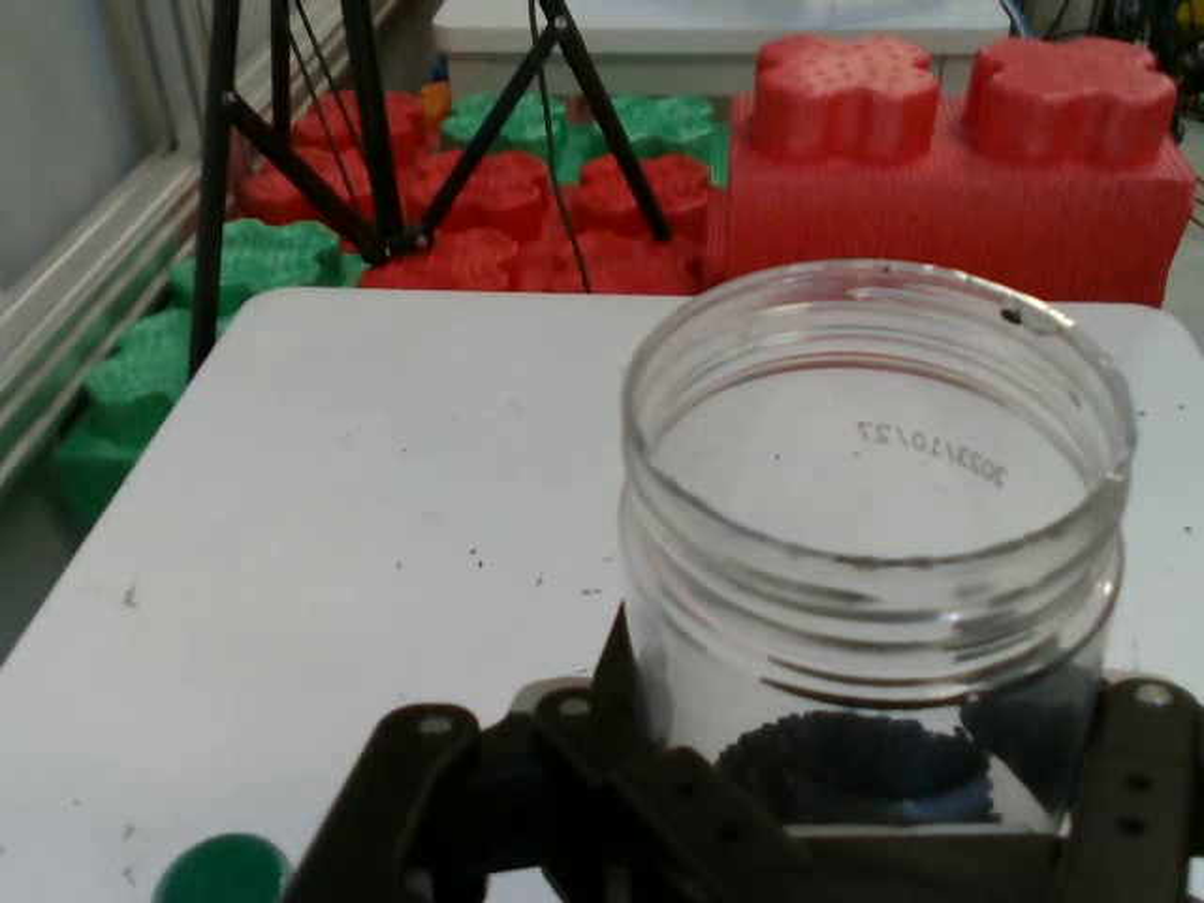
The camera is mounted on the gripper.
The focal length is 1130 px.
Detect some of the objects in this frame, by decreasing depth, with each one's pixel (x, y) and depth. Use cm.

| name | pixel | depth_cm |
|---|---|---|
| red toy block | [405, 113] | 118.3 |
| green toy block | [572, 155] | 116.8 |
| green toy block | [525, 126] | 114.9 |
| green toy block | [672, 125] | 112.4 |
| green toy block | [719, 160] | 111.2 |
| red toy block | [269, 196] | 102.6 |
| red toy block | [506, 192] | 102.2 |
| red toy block | [681, 185] | 102.2 |
| green toy block | [352, 266] | 96.4 |
| green toy block | [258, 256] | 93.5 |
| red toy block | [713, 266] | 91.9 |
| red toy block | [473, 260] | 91.9 |
| red toy block | [616, 262] | 91.5 |
| black tripod | [388, 236] | 91.3 |
| green toy block | [91, 467] | 79.9 |
| green toy block | [134, 390] | 78.9 |
| red toy block | [1061, 175] | 74.9 |
| red toy block | [871, 98] | 74.9 |

